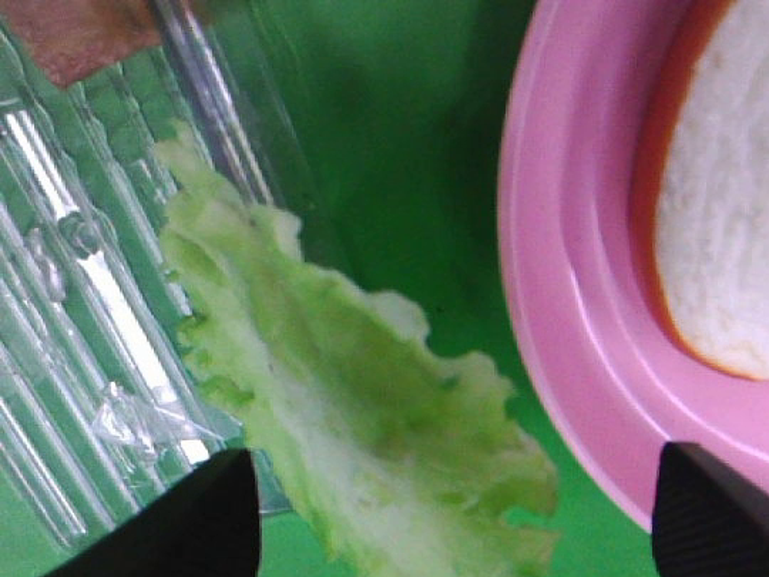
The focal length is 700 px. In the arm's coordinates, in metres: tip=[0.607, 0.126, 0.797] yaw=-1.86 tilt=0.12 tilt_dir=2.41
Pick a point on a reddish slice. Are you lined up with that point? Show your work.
Reddish slice: pixel (79, 34)
Where the gripper would land: (452, 495)
Gap right in the image ≈ -0.083 m
Gap up in the image ≈ 0.066 m
Image right, in the arm's axes = (cos(yaw), sin(yaw)) = (cos(-1.86), sin(-1.86)) = (-0.285, -0.958)
Image up, in the arm's axes = (-sin(yaw), cos(yaw)) = (0.958, -0.285)
Move = gap right × image right + gap up × image up = -0.083 × (-0.285, -0.958) + 0.066 × (0.958, -0.285) = (0.087, 0.061) m
Goal = tip + move = (0.607, 0.126) + (0.087, 0.061) = (0.694, 0.187) m
Length of the move = √(0.087² + 0.061²) = 0.106 m
Lined up (within 0.02 m)? 0.106 ≥ 0.02, so no
